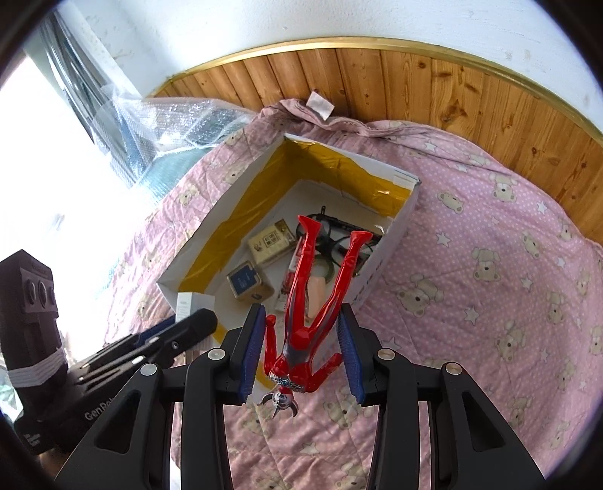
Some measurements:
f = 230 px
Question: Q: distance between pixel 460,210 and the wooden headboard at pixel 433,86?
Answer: 22.2 centimeters

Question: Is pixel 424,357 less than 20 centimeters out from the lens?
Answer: Nope

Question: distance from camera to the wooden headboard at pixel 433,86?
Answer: 27.4 centimeters

